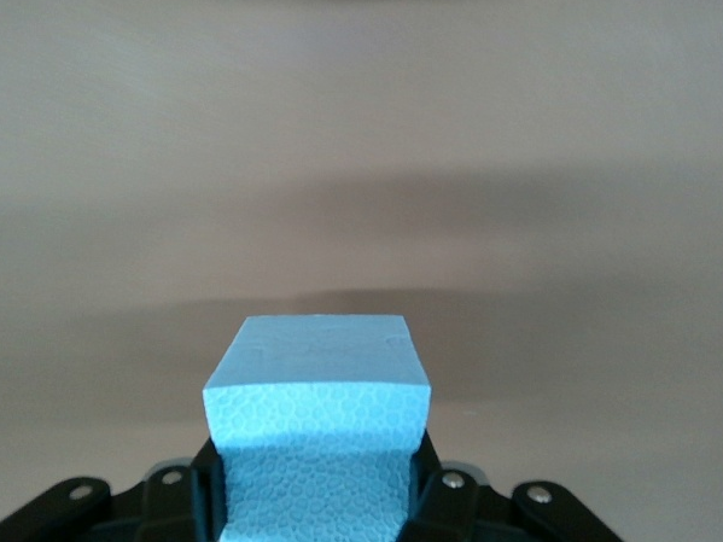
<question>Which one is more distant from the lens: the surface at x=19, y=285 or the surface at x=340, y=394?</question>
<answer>Farther: the surface at x=19, y=285</answer>
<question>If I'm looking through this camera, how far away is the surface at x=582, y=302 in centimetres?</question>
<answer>The camera is 24.6 cm from the surface at x=582, y=302.</answer>
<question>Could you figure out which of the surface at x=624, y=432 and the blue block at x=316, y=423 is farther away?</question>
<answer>The more distant is the surface at x=624, y=432.</answer>
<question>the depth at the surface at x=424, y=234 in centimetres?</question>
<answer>It's about 23.1 cm away.</answer>
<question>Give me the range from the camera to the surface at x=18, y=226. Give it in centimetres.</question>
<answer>About 21.7 cm from the camera.</answer>
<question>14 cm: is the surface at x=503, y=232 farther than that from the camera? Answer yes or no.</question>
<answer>Yes</answer>
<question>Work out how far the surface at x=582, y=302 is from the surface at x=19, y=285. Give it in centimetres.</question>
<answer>~28.4 cm</answer>
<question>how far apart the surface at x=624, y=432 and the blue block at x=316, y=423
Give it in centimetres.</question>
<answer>Best guess: 22.5 cm.</answer>
